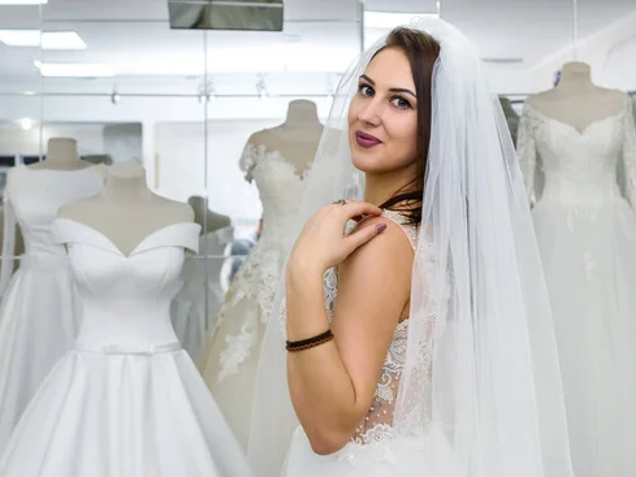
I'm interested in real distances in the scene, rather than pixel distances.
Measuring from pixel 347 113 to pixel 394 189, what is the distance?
0.59 ft

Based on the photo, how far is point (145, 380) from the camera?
3032 mm

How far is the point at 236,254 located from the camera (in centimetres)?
406

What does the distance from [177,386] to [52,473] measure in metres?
0.45

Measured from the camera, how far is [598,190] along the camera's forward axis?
11.8ft

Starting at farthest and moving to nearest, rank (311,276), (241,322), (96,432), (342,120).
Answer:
(241,322)
(96,432)
(342,120)
(311,276)

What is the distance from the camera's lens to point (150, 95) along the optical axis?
13.3 ft

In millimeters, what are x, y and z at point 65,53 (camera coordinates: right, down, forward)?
(-1021, -747, 3983)

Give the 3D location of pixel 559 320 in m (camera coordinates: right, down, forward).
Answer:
(0.83, 0.28, 3.38)

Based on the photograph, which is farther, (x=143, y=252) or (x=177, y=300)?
(x=177, y=300)

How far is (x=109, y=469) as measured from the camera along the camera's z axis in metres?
2.87

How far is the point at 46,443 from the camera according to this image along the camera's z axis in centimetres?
290

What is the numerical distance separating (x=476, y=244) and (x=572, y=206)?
6.39 feet

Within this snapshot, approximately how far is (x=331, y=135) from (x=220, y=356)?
5.69ft

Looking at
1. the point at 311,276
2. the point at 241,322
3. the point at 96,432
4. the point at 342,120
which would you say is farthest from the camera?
the point at 241,322

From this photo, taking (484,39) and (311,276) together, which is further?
(484,39)

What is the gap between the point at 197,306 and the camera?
13.3 ft

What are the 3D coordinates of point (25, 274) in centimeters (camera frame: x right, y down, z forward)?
(-108, 13, 362)

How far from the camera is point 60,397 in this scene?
297 centimetres

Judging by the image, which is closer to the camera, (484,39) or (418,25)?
(418,25)

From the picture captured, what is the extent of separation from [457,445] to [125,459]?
1476mm

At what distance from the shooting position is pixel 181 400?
302 cm

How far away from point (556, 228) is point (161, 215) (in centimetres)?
140
